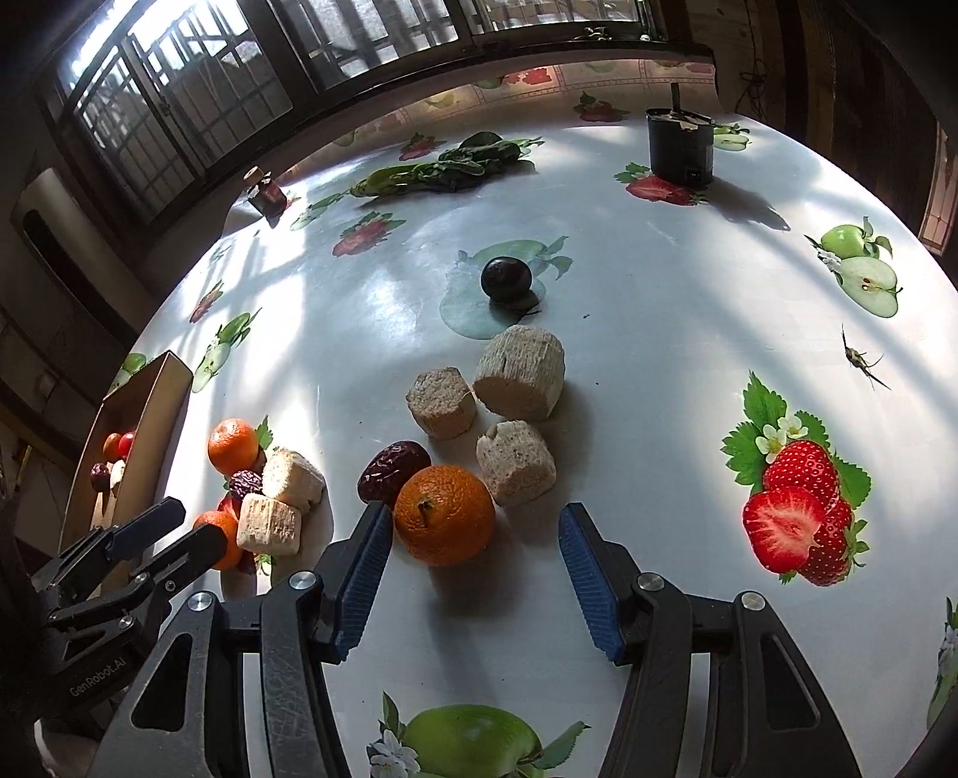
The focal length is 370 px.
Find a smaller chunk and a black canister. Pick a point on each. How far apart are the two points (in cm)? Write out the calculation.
Smaller chunk: at (440, 401), depth ≈ 15.0 cm
Black canister: at (680, 136), depth ≈ 18.8 cm
Difference across the image ≈ 27.0 cm
Depth difference = 18.8 - 15.0 = 3.8 cm
Distance = √(difference across the image² + depth difference²) = √(27.0² + 3.8²) = 27.3 cm
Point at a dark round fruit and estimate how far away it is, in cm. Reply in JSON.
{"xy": [507, 276], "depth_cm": 18.2}
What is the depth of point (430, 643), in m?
0.11
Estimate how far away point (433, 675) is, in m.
0.11
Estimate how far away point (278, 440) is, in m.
0.19
